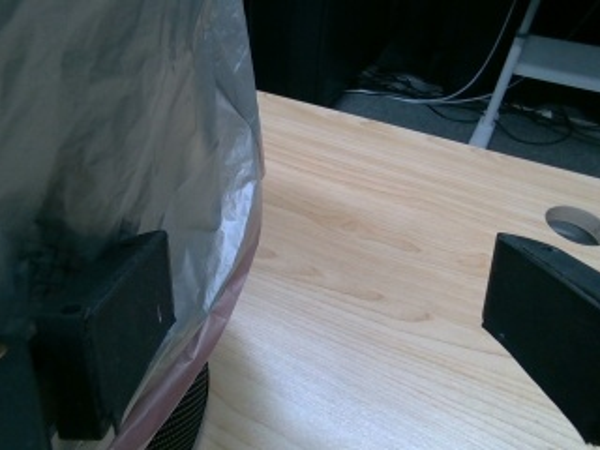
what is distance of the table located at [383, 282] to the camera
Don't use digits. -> twenty-nine centimetres
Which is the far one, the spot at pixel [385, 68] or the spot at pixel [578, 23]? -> the spot at pixel [385, 68]
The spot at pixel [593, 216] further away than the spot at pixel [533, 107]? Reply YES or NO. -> NO
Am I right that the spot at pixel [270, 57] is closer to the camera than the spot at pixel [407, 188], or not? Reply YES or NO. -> NO
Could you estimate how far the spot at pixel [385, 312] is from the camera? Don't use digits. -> twenty-seven centimetres
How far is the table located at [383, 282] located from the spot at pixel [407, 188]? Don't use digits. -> twelve centimetres
